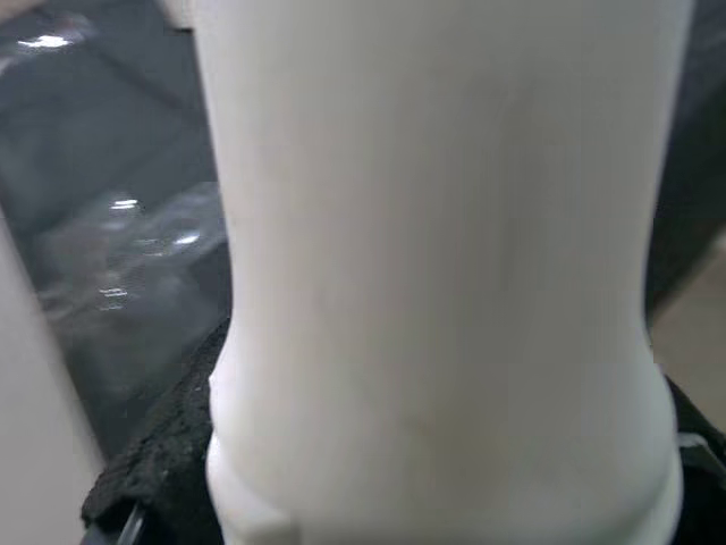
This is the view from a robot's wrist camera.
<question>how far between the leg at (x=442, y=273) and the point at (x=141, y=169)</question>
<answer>The distance separating the leg at (x=442, y=273) and the point at (x=141, y=169) is roughly 313mm.</answer>
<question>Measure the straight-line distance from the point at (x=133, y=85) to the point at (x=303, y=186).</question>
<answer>A straight line from the point at (x=133, y=85) to the point at (x=303, y=186) would be 420mm long.</answer>
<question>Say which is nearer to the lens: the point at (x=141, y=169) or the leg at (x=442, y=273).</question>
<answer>Between the point at (x=141, y=169) and the leg at (x=442, y=273), the one that comes first in depth is the leg at (x=442, y=273).</answer>
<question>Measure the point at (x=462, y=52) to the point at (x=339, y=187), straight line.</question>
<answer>Straight-line distance, the point at (x=462, y=52) to the point at (x=339, y=187): 19mm.</answer>
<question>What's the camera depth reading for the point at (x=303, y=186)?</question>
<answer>The distance between the lens and the point at (x=303, y=186) is 56mm.</answer>
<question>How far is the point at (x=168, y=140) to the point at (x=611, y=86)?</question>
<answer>The point at (x=168, y=140) and the point at (x=611, y=86) are 325mm apart.</answer>
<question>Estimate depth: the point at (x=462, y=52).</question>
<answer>Along the camera's viewing axis, the point at (x=462, y=52) is 44mm out.</answer>
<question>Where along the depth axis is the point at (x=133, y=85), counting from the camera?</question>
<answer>The point at (x=133, y=85) is at a depth of 396mm.</answer>
